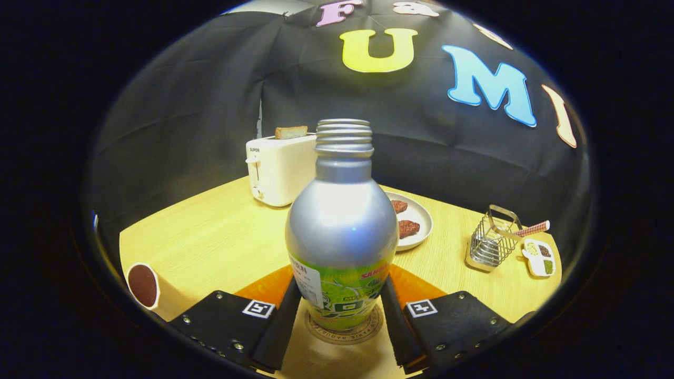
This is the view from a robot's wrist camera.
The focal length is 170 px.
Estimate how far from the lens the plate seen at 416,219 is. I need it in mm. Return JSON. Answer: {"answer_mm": 308}
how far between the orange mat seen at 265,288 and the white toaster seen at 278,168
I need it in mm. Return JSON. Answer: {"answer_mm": 285}
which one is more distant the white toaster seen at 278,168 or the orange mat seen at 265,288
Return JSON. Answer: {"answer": "white toaster"}
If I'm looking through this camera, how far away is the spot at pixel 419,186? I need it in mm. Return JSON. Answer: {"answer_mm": 492}
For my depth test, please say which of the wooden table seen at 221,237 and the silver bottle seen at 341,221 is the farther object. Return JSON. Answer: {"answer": "wooden table"}
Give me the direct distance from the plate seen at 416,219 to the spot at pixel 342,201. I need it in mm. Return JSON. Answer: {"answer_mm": 277}
